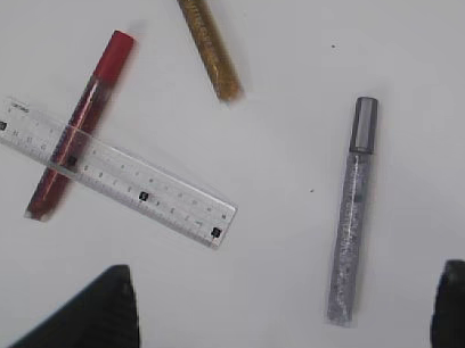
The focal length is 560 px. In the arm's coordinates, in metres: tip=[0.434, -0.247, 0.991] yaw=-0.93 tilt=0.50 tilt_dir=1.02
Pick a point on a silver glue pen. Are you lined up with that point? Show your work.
Silver glue pen: at (351, 212)
Going straight down, the gripper lands at: (343, 218)
Offset right in the image ≈ 0.004 m
Offset up in the image ≈ 0.003 m
Image right, in the arm's axes = (cos(yaw), sin(yaw)) = (cos(-0.93), sin(-0.93)) = (0.598, -0.802)
Image up, in the arm's axes = (-sin(yaw), cos(yaw)) = (0.802, 0.598)
Move = offset right · image right + offset up · image up = 0.004 · (0.598, -0.802) + 0.003 · (0.802, 0.598) = (0.005, -0.001) m
New position = tip + move = (0.434, -0.247) + (0.005, -0.001) = (0.439, -0.248) m
Distance to move = √(0.005² + (-0.001)²) = 0.005 m
Lined up (within 0.02 m)? 0.005 < 0.02, so yes
